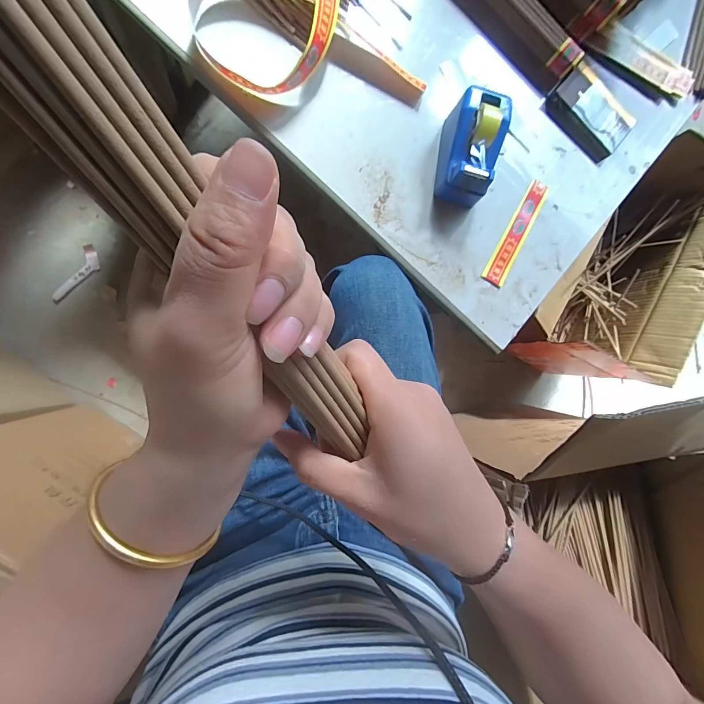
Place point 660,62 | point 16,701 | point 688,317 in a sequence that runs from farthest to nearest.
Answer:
point 688,317 > point 660,62 > point 16,701

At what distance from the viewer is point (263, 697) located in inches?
7.01

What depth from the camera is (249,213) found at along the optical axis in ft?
0.32

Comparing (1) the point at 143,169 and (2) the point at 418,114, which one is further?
(2) the point at 418,114

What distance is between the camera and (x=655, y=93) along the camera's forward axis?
438 millimetres

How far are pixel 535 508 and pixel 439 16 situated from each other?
68.2 cm

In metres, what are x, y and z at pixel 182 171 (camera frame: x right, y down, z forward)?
(-0.048, -0.051, 0.099)

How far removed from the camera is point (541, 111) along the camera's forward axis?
0.42m

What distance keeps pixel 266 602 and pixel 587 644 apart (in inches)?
9.09

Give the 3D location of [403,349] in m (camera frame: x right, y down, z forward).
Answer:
(0.054, -0.003, 0.366)

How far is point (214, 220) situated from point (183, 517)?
0.13m

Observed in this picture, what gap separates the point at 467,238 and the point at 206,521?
376 millimetres

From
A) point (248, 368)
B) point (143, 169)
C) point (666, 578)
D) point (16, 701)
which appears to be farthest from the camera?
point (666, 578)

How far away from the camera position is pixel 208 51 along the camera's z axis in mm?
346

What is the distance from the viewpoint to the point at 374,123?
1.275 feet

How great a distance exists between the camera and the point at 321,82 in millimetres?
377

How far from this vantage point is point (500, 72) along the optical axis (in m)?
0.41

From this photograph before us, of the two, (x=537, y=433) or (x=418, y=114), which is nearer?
(x=418, y=114)

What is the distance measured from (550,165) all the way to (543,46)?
12.7 centimetres

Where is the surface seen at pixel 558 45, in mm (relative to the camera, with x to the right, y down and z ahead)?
(231, -342, 391)

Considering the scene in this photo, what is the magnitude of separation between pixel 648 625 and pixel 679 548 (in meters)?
0.14

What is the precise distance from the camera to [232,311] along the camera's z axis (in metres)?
0.10

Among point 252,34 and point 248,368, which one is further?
point 252,34
